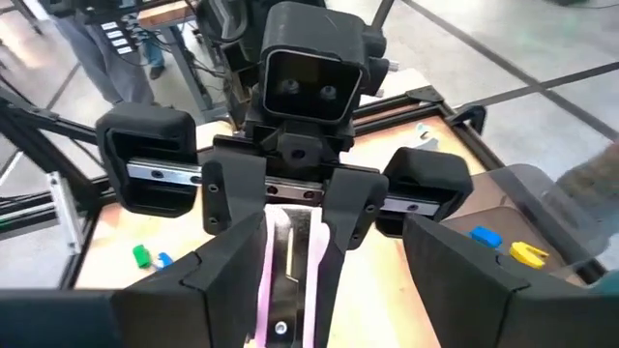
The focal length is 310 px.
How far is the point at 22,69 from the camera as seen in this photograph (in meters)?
3.40

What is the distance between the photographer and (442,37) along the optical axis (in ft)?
8.63

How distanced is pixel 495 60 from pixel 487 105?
0.57m

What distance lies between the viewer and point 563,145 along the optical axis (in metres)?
1.61

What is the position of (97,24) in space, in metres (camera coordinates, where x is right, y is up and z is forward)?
(-1.060, 0.748, 1.567)

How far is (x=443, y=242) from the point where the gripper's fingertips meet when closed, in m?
0.04

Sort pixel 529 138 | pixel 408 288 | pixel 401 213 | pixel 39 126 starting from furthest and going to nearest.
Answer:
pixel 529 138, pixel 39 126, pixel 408 288, pixel 401 213

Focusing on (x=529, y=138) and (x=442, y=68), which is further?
(x=442, y=68)

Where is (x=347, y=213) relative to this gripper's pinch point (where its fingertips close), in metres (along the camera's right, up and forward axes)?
(0.008, 0.000, 0.037)

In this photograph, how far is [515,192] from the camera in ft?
1.45

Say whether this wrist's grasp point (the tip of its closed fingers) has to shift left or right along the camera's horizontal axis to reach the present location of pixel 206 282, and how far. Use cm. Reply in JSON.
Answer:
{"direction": "left", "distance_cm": 3.0}

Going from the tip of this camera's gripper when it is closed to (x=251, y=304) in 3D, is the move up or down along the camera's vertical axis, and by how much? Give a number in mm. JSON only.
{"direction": "down", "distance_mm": 19}

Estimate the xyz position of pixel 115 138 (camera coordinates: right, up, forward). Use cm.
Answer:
(-9.1, 1.6, 14.9)

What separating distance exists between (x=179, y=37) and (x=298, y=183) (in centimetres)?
183.7

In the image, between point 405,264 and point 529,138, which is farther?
point 529,138

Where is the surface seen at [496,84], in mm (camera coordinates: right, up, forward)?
(1245, 583, 2054)

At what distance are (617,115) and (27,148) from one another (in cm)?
245.4

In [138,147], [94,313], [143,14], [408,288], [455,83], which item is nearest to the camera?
[94,313]

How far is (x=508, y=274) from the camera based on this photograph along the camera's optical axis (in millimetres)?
64

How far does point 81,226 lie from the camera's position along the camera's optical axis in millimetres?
596

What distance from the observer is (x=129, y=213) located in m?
0.60

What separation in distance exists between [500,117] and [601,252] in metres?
1.76

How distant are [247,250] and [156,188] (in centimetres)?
12.4

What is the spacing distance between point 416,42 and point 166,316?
9.796ft

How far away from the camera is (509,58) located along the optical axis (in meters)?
2.25

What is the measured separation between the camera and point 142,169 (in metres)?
0.16

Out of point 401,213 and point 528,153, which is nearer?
point 401,213
